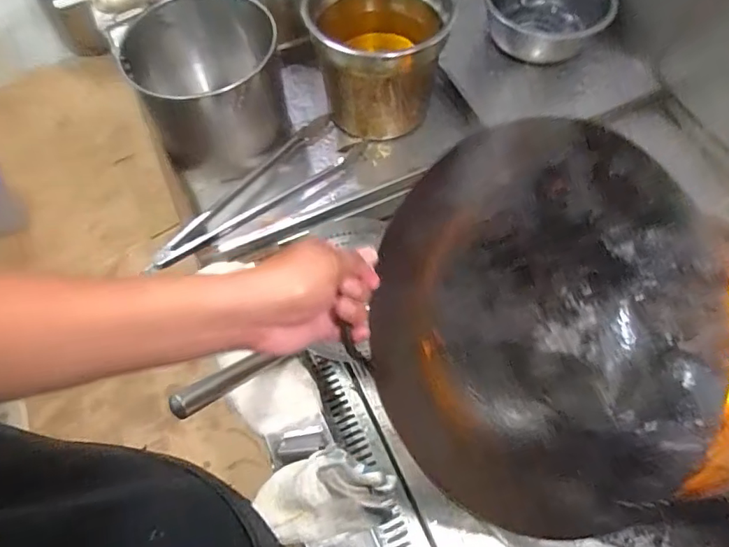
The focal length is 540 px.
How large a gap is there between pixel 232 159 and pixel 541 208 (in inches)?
20.58

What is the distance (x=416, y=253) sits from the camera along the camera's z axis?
22.50 inches

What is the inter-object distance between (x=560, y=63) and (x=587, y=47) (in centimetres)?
6.0

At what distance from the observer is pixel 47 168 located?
196.7cm

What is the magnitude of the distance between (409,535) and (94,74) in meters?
2.080

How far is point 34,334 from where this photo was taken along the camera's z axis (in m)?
0.397

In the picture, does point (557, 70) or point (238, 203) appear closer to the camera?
point (238, 203)

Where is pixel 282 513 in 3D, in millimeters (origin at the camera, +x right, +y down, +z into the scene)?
(-93, 268, 607)

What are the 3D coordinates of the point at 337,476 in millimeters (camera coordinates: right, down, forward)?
(-31, 231, 619)

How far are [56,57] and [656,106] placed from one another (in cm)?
232.6

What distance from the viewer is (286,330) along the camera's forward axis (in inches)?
17.00

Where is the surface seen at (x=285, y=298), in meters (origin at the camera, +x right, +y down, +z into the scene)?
(-0.061, 0.019, 0.411)

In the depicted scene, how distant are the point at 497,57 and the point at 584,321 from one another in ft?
1.998

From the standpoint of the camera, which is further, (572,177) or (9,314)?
(572,177)

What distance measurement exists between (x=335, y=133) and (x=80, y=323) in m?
0.656

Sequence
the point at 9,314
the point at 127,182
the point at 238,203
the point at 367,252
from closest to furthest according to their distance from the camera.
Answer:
the point at 9,314 → the point at 367,252 → the point at 238,203 → the point at 127,182

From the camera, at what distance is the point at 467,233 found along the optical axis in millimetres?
597

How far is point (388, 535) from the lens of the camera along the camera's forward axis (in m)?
0.723

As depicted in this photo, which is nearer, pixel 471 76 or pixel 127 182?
pixel 471 76

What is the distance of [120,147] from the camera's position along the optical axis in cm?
191.0

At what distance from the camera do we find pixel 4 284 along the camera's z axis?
0.388 metres

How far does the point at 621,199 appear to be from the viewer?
66.1 centimetres

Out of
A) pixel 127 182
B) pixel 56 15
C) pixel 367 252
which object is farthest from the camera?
pixel 56 15
